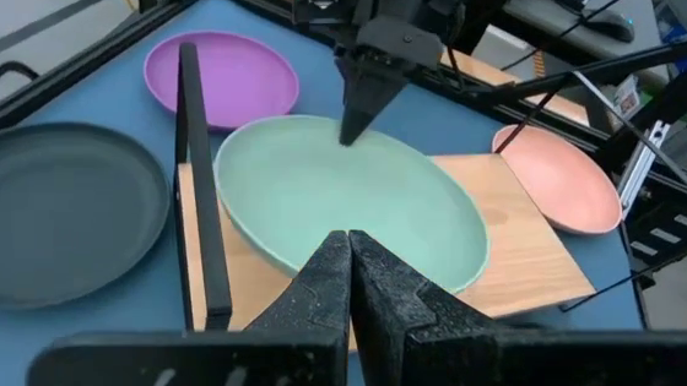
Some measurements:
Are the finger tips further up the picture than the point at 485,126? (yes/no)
no
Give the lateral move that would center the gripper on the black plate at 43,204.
10.2 in to the left
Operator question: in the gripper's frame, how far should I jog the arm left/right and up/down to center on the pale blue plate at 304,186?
0.7 in to the left; 2.3 in down
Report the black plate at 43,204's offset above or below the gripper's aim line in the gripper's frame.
3.6 in down
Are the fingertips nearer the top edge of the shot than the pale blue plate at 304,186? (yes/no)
no
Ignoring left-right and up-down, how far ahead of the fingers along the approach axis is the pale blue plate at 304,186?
around 7.8 in
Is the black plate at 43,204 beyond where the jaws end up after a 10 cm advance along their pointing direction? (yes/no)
yes
